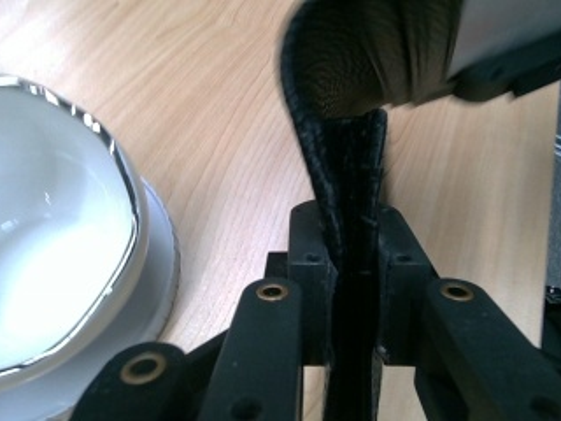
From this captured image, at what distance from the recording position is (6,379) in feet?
0.49

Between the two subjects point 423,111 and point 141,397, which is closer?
point 141,397

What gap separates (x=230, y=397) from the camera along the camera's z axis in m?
0.05

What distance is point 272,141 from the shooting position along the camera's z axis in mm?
296

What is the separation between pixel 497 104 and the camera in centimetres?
32.9

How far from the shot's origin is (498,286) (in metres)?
0.25

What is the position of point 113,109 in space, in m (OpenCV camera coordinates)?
(-0.128, -0.078, 0.300)

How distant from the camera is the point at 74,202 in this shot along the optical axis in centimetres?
23.4

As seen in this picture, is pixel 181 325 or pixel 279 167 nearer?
pixel 181 325

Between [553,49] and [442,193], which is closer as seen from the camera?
[553,49]

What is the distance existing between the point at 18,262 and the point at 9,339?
4.3cm

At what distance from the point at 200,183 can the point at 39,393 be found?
0.492 feet

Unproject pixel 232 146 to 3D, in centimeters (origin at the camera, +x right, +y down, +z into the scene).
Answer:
(-3.6, -4.8, 29.1)

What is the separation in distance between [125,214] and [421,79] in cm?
14.4

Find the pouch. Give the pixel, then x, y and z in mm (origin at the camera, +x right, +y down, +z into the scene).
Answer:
(353, 148), at (17, -15, 88)

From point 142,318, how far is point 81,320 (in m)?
0.06

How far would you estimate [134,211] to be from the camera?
0.18 meters

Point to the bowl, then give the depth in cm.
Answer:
(21, 230), 23.0 cm

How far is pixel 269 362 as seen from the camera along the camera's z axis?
0.185 ft
